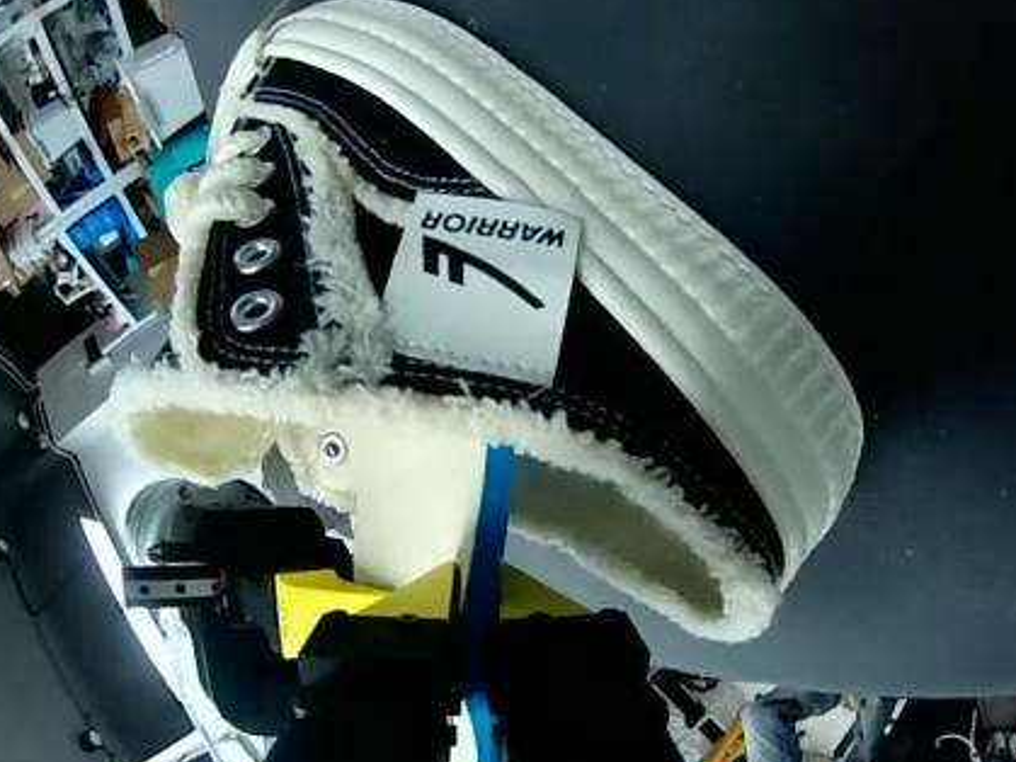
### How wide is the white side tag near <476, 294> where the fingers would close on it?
1.4 in

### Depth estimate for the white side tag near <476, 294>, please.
3.7 in

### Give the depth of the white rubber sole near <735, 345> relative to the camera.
3.4 in

